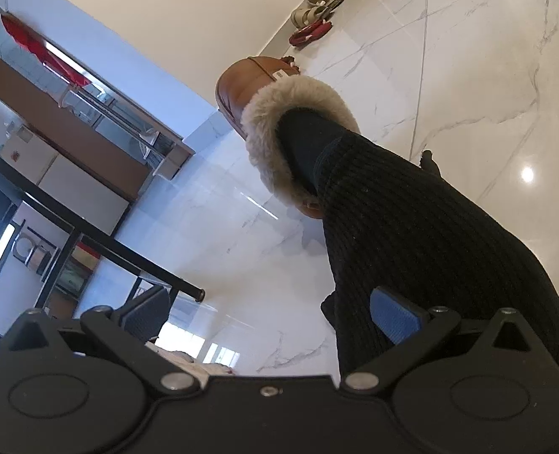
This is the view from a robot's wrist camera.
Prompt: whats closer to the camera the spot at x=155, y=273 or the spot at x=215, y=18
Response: The spot at x=155, y=273

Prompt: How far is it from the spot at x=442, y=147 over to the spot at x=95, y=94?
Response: 1.634 m

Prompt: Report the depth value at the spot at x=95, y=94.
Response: 1.323 m

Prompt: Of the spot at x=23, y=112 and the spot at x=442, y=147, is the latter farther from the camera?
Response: No

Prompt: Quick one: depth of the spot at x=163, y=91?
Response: 1.091 m

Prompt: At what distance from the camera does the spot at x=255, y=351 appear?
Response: 0.344 m

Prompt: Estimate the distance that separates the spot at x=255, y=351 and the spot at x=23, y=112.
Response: 2.961 m

